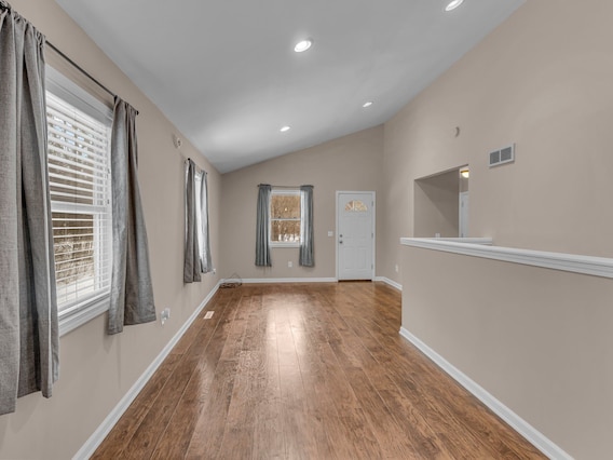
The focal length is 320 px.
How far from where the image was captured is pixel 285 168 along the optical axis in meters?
6.85

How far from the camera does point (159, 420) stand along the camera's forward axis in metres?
2.07

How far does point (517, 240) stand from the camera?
11.7 feet

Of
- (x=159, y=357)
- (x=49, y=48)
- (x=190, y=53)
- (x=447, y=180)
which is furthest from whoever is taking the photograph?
(x=447, y=180)

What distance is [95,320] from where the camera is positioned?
6.00 feet

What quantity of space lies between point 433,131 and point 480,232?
1.88m

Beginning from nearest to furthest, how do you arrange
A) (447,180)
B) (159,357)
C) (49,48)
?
(49,48) < (159,357) < (447,180)

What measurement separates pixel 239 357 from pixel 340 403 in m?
1.14

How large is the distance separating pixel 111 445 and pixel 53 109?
1.86 m

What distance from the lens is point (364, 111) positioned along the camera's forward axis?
18.0 feet

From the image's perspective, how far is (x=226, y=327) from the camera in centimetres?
391

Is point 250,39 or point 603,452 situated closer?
point 603,452

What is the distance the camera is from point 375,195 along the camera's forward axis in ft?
23.3

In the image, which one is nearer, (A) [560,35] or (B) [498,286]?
(B) [498,286]

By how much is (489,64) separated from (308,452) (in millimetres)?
4443

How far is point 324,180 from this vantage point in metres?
6.95

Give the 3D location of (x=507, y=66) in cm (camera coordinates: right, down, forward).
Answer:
(223, -182, 369)

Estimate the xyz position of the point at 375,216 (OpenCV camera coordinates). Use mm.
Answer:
(1478, -295, 7119)

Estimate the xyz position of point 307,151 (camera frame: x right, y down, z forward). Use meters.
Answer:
(0.00, -1.67, 6.90)

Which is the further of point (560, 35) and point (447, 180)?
point (447, 180)

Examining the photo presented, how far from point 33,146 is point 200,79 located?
62.9 inches

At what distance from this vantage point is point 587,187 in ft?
9.26

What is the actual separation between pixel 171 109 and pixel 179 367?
7.68 ft
